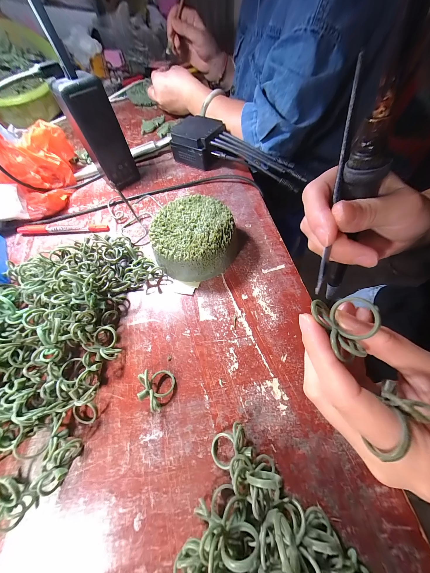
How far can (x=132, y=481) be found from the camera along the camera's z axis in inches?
5.80

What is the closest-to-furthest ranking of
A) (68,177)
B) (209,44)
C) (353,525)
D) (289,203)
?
1. (353,525)
2. (68,177)
3. (209,44)
4. (289,203)

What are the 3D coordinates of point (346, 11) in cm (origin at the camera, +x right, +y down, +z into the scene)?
(16.2, -34.0, 23.3)

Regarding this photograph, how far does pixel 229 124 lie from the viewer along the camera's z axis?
0.33 metres

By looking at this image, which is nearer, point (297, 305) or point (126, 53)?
point (297, 305)

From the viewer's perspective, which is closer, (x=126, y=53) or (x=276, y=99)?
(x=276, y=99)

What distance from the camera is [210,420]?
0.534ft

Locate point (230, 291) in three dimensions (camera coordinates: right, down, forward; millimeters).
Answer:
(18, 6, 222)

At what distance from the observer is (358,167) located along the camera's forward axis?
11.0 cm

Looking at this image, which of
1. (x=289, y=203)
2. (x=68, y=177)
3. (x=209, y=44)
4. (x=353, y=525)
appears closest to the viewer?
(x=353, y=525)

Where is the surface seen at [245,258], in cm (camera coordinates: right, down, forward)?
(3.9, -3.6, 24.3)

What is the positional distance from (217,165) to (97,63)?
71.5 cm

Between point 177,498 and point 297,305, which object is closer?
point 177,498

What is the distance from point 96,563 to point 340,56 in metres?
0.57

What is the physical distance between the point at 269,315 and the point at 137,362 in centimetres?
14.5

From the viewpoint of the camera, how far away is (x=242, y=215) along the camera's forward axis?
28.3cm

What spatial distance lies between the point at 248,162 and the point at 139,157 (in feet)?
0.69

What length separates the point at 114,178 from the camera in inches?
12.47

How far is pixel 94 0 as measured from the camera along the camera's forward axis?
25.59 inches

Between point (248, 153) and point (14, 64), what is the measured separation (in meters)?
0.58

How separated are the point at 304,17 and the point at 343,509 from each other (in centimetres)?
50.9

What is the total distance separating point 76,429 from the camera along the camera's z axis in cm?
16.8

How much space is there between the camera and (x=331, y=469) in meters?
0.14
